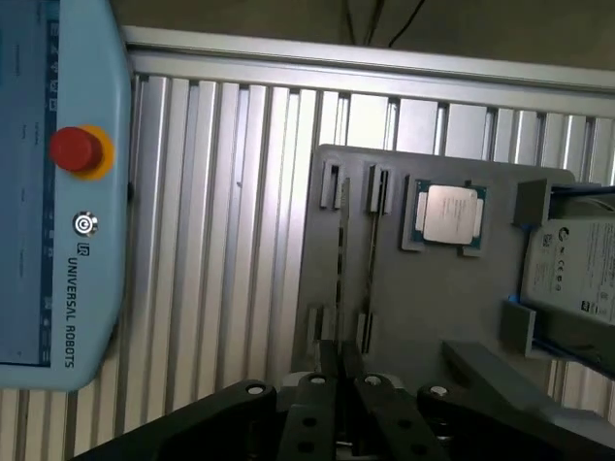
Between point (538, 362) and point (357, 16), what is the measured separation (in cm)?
116.3

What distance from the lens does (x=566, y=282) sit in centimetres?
24.5

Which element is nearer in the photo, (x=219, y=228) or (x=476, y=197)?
(x=476, y=197)

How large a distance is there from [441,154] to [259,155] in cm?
14.8

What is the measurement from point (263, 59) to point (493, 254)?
241 millimetres

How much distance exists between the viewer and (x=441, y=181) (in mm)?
297

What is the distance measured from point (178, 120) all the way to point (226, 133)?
0.131 feet

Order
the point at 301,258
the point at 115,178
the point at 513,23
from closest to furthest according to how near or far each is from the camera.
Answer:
the point at 115,178, the point at 301,258, the point at 513,23

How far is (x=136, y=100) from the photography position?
0.308 meters

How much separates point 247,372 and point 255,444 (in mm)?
222

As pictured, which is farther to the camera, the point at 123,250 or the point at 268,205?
the point at 268,205

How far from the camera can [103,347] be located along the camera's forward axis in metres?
0.272

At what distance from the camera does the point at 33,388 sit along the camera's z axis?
27.0 centimetres

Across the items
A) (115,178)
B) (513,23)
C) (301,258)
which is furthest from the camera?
(513,23)

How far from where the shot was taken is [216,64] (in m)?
0.308

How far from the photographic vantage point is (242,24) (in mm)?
1193

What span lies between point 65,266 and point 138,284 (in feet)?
0.188

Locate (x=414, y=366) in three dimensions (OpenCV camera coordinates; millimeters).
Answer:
(85, 108, 300)

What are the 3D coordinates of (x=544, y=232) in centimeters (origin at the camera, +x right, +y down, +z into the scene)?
(17.1, 0.1, 27.3)

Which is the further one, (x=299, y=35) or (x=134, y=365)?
(x=299, y=35)

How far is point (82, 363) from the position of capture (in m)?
0.268

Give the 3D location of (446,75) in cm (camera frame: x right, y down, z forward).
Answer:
(11.2, -12.5, 30.8)

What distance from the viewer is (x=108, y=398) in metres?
0.307
